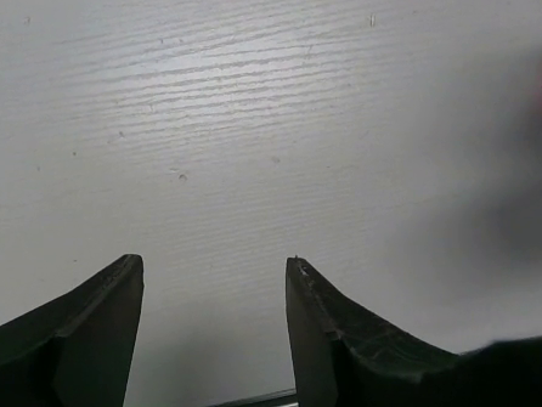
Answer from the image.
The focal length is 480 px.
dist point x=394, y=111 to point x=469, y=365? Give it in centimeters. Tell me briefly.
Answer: Approximately 26.0 centimeters.
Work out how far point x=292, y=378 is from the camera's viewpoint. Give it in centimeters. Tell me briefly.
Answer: 27.9 centimeters from the camera.
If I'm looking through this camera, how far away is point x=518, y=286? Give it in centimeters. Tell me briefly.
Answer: About 29.7 centimeters.
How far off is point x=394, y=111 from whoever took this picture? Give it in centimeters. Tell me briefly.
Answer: It's about 28.6 centimeters away.
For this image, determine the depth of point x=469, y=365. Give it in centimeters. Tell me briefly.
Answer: The camera is 4.1 centimeters from point x=469, y=365.
